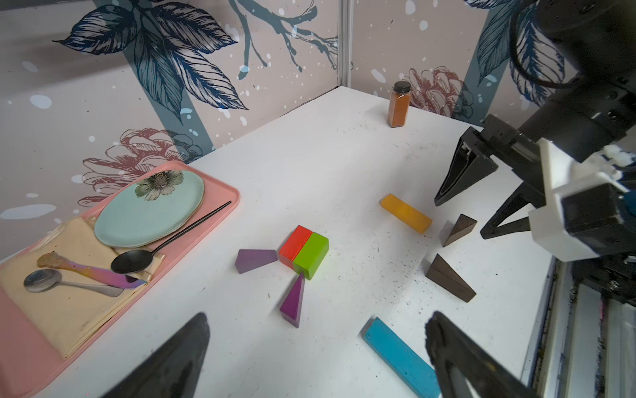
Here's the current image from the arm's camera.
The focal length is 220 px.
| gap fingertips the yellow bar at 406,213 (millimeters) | 355 |
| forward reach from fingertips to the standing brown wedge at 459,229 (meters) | 0.236 |
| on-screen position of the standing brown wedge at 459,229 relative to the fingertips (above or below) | above |
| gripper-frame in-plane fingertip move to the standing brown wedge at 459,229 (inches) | right: 9.1, down: 4.8 |
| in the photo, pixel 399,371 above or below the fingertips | below |
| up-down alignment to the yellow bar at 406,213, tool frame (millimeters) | down: 126 |
